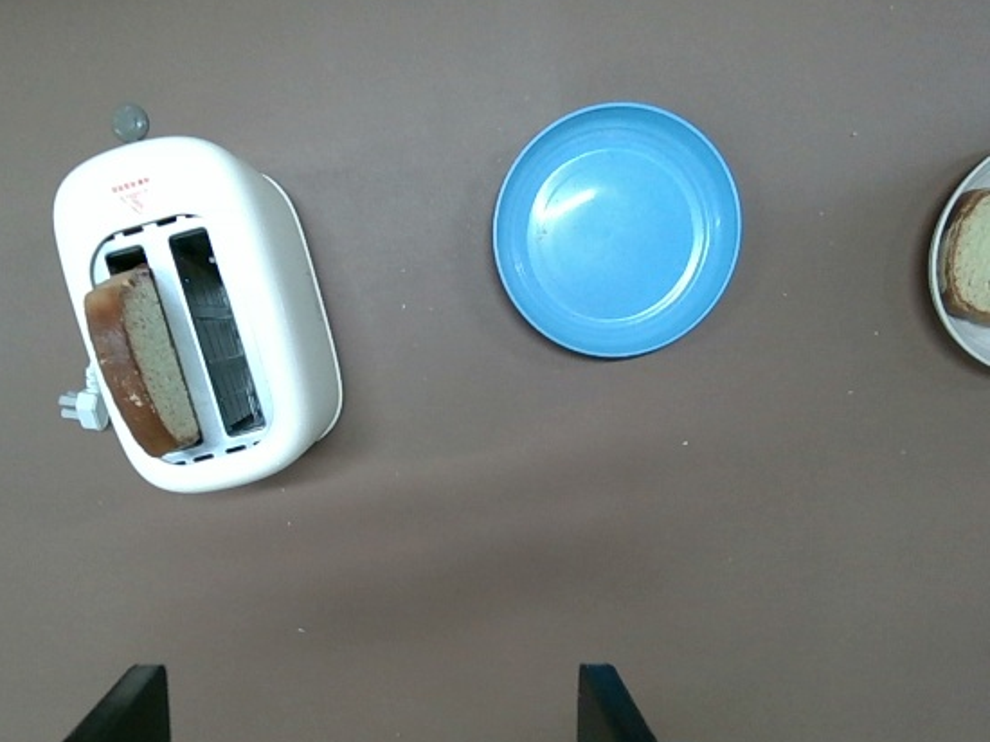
Pick true or false: in the wrist camera view, the gripper is to the right of the toaster.
A: true
B: false
A: true
Which way should the toaster be pushed to move it toward the middle of the photo, left or right?
A: right
B: left
A: right
